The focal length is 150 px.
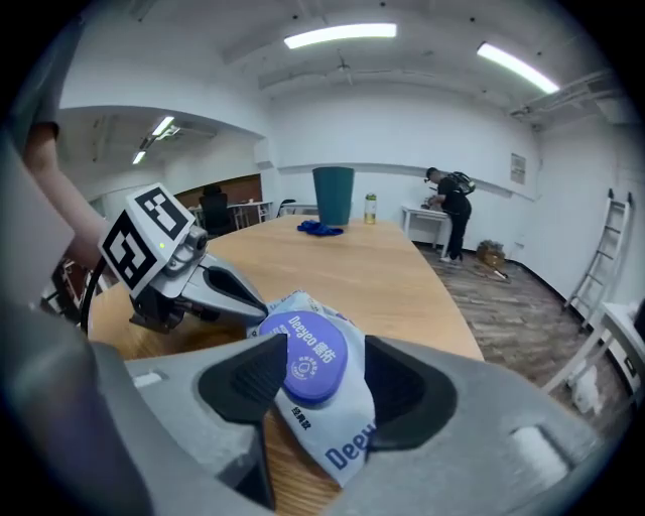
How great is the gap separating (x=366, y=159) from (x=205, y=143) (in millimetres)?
4305

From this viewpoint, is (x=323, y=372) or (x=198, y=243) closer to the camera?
(x=323, y=372)

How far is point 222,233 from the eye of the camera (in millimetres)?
2223

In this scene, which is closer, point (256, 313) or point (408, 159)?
point (256, 313)

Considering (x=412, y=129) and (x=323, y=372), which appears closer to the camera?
(x=323, y=372)

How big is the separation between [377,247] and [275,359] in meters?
0.45

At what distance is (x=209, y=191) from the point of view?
2166 millimetres

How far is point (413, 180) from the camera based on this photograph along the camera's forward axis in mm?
2328

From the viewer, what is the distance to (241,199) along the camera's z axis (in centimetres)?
337.9

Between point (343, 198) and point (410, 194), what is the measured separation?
8.045ft

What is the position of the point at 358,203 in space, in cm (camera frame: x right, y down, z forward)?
(64.5, -109.1, 278.8)

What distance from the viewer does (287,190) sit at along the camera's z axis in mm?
3093

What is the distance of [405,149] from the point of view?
2.10 meters

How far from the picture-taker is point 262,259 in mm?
386

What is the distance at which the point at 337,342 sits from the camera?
5.26 inches

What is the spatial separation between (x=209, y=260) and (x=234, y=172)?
4.17 meters

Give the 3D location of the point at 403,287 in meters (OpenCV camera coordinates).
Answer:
(0.152, 0.054, 0.271)

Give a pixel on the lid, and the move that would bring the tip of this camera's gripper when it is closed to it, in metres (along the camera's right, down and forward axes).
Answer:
(303, 359), offset (-0.011, 0.035, 0.012)
